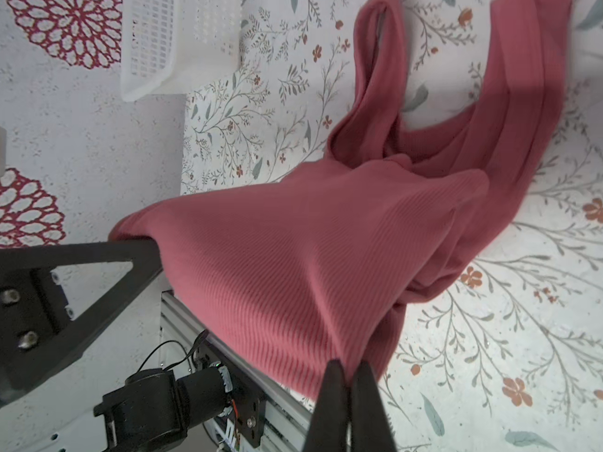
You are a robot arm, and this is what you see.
Report the depth value at the surface at (119, 239).
Depth: 194 mm.

Report the depth value at the surface at (194, 125).
Depth: 623 mm.

Report the depth value at the surface at (240, 159).
Depth: 492 mm.

Report the depth value at the surface at (553, 90).
Depth: 165 mm.

Report the depth value at the surface at (277, 375).
Depth: 112 mm.

Report the depth value at the surface at (188, 53).
Depth: 413 mm.

